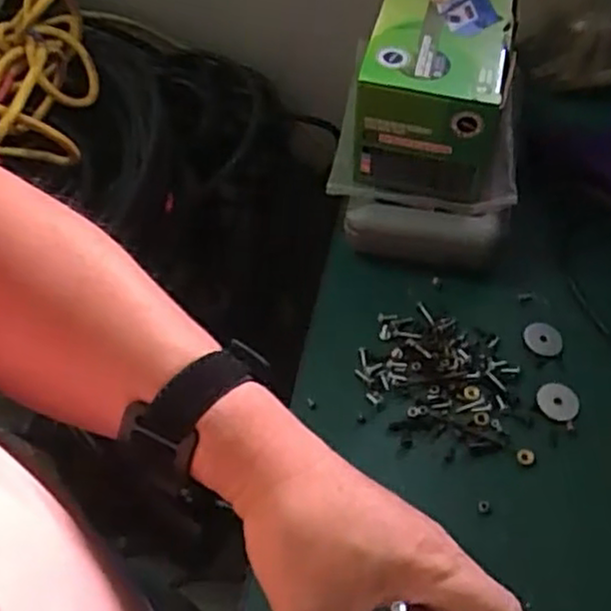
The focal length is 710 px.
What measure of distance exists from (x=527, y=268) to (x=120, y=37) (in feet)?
1.849

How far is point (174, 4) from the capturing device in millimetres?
1252

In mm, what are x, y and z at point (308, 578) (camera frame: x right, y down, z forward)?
(2, 106, 284)

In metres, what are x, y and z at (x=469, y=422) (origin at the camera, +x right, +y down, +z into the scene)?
(0.113, 0.080, 0.483)

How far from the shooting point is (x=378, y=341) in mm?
526

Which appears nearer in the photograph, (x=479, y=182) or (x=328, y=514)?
(x=328, y=514)

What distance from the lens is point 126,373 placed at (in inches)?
12.55

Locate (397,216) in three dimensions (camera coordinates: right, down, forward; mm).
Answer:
(72, -69, 542)

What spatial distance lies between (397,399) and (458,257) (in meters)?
0.127

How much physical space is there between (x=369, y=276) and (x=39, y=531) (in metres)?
0.333

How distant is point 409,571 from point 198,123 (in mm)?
600

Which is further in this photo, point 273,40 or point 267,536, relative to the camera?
point 273,40

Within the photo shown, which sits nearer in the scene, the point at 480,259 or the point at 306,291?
the point at 480,259

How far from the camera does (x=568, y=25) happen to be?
0.647m

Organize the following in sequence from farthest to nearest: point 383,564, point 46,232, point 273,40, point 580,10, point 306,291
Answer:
point 273,40
point 306,291
point 580,10
point 46,232
point 383,564

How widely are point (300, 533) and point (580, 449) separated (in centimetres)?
25.9

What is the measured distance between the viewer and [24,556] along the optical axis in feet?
0.885

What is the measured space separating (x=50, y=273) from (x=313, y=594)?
17.8 cm

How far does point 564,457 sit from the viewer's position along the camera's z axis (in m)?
0.464

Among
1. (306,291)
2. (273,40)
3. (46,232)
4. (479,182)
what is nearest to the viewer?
(46,232)

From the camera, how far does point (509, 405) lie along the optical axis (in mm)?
486

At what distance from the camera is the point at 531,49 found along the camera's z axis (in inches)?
26.01

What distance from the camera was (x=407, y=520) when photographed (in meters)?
0.290
